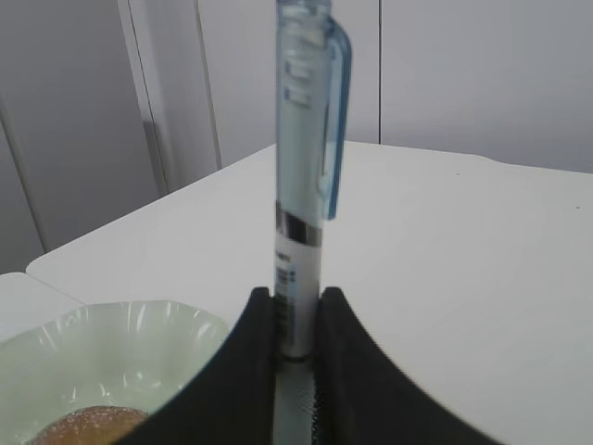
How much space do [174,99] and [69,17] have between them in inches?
12.72

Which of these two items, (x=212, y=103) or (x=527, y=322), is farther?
(x=212, y=103)

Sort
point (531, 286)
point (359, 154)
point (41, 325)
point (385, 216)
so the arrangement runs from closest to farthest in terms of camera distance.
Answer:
point (41, 325), point (531, 286), point (385, 216), point (359, 154)

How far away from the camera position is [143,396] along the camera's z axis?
36.6cm

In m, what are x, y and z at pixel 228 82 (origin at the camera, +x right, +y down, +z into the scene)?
(-0.165, -0.289, 1.081)

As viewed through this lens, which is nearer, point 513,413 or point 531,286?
point 513,413

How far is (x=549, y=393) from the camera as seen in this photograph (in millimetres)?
337

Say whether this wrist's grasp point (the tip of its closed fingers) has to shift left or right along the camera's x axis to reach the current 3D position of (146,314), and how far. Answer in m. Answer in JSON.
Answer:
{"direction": "left", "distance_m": 0.127}

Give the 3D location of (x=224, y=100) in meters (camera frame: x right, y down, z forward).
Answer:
(-0.179, -0.254, 1.110)

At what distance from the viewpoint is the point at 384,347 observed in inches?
15.60

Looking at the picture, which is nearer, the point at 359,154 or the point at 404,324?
the point at 404,324

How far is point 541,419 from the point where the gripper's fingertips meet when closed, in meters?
0.286

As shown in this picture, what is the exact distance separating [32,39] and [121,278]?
66.6 cm

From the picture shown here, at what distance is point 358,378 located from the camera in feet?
0.251

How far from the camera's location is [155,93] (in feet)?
4.323

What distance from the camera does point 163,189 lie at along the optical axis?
1452 mm

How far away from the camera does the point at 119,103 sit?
116.4 centimetres

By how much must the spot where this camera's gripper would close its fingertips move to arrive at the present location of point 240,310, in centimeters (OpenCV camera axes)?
(-5.7, 8.1, 34.1)

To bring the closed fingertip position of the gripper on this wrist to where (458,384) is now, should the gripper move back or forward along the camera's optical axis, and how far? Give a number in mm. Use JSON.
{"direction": "forward", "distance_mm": 231}

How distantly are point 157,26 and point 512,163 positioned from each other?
2.986 feet

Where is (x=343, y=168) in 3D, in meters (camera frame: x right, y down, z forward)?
(0.081, -0.065, 0.812)

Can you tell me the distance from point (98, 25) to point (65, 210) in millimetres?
441

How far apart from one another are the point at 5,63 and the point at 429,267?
876mm

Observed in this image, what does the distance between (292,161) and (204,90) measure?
1.110 metres

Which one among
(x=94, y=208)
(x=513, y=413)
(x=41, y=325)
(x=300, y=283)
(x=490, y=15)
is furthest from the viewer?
(x=94, y=208)

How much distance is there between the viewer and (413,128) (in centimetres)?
90.6

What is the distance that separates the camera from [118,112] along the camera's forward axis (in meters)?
1.164
